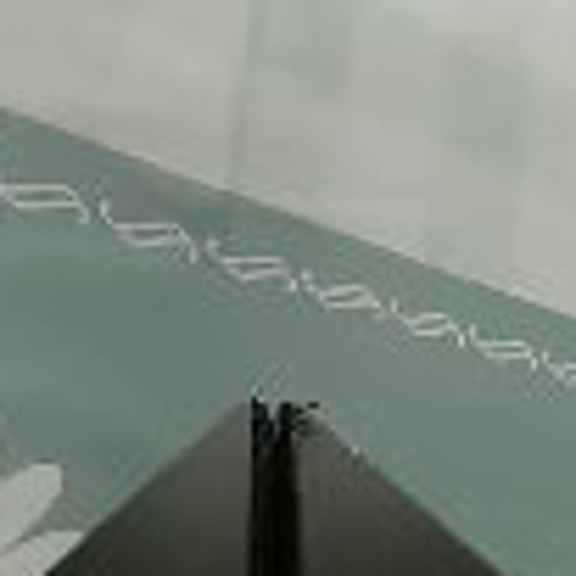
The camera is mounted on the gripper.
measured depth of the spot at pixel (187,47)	37.3 centimeters
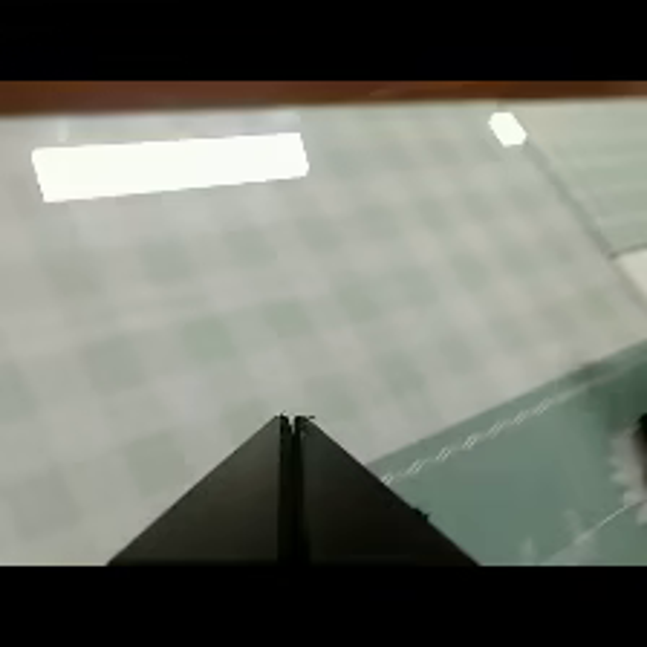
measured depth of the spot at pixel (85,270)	50.5 centimeters
